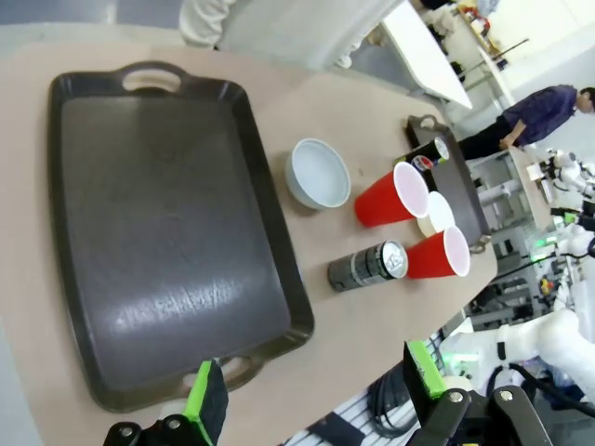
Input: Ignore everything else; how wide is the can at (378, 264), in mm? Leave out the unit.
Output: 52
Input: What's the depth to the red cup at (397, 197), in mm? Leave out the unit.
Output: 551
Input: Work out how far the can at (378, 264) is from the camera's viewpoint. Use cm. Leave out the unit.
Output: 46.6
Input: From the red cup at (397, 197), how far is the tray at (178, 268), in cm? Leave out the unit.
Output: 36.9
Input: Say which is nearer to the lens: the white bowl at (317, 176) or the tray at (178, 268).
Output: tray
